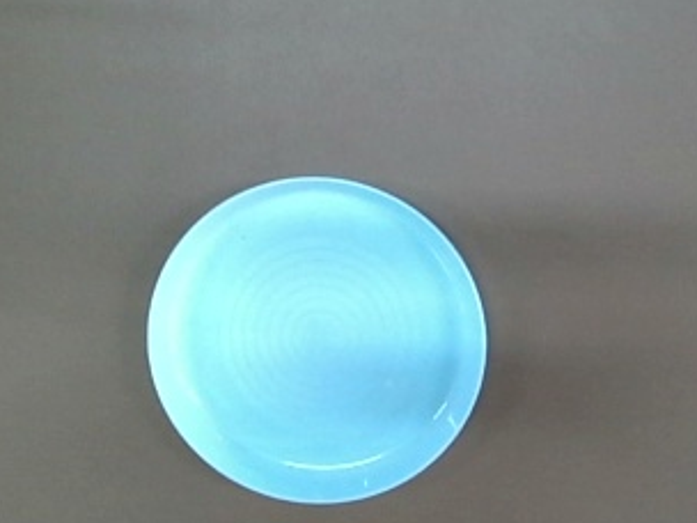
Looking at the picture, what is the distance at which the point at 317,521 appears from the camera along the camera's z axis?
526 mm

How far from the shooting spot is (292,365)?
1.667 feet

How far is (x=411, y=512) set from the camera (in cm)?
52.0

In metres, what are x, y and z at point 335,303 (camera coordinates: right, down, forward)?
(-0.006, 0.024, 0.499)

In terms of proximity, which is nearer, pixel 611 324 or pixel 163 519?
pixel 611 324

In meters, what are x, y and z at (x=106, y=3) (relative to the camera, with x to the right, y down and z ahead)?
(-0.127, -0.137, 0.480)

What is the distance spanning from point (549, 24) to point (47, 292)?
12.37 inches

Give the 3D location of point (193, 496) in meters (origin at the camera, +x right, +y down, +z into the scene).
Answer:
(-0.089, 0.138, 0.530)

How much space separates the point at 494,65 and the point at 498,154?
0.05 meters

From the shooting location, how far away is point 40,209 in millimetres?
505

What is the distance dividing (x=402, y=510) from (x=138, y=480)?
0.509ft

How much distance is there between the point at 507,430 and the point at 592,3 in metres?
0.24

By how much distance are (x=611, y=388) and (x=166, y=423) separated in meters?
0.26

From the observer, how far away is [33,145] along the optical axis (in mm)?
498

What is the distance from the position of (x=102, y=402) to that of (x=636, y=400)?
306mm

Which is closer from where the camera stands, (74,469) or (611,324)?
(611,324)

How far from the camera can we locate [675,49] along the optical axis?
45.6cm

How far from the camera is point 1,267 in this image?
1.685 feet

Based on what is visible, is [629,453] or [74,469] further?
[74,469]

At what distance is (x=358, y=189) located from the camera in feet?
1.57

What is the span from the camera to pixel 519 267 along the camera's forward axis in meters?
0.49
